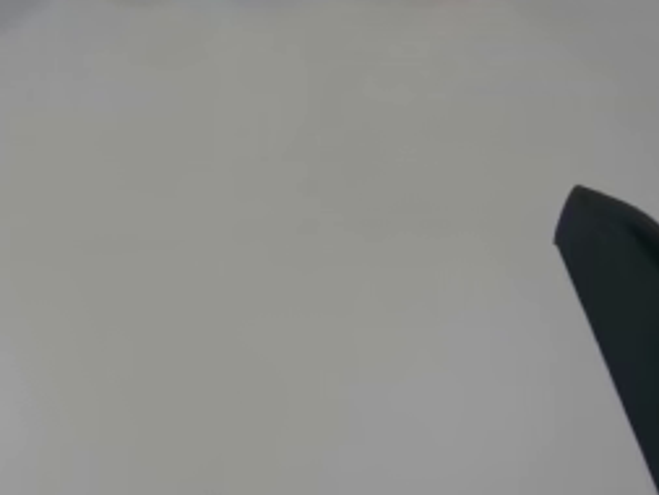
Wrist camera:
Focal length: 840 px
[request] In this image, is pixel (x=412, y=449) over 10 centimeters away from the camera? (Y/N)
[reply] Y
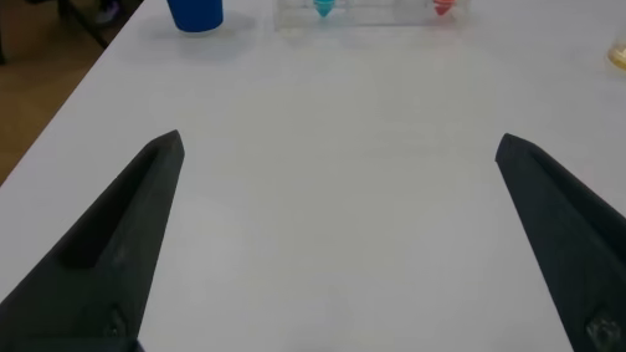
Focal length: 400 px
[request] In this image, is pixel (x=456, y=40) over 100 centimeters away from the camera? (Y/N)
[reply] N
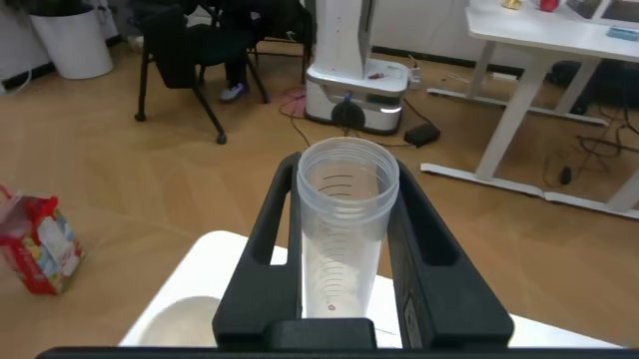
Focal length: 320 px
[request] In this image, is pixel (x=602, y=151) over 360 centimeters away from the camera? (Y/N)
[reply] N
